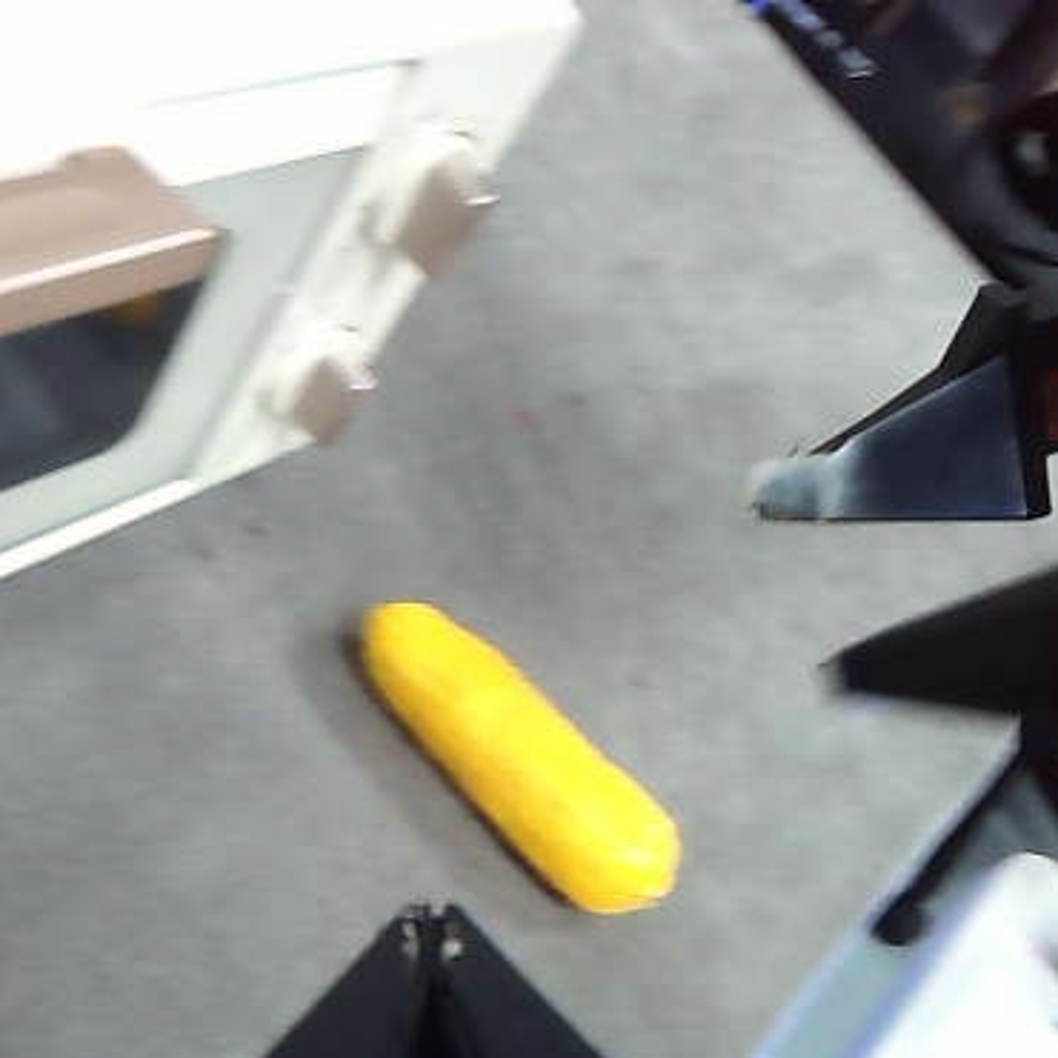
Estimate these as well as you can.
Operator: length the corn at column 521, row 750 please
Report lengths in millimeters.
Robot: Roughly 139 mm.
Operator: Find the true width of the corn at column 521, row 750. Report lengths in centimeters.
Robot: Maybe 4.5 cm.
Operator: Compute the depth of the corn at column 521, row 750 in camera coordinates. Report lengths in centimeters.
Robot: 42.9 cm or so.
